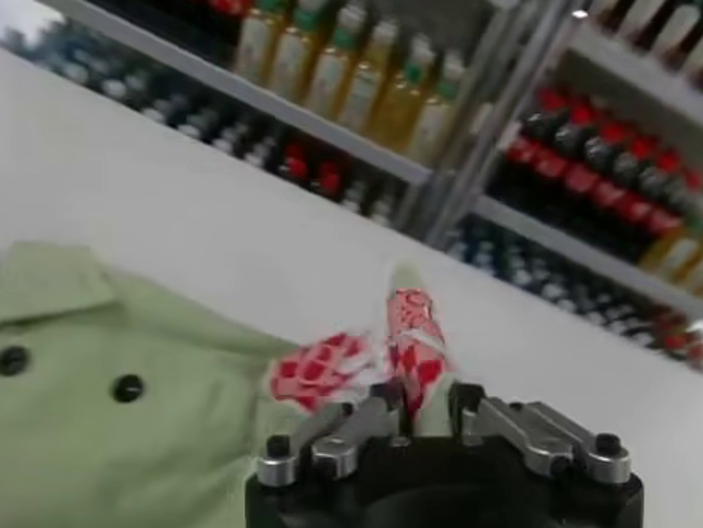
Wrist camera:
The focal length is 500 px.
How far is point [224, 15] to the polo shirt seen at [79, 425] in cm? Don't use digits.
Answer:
Eighty-five centimetres
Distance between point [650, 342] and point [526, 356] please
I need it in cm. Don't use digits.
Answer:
Ninety-one centimetres
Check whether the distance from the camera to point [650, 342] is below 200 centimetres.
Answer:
Yep
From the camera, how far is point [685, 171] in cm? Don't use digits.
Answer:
One hundred centimetres
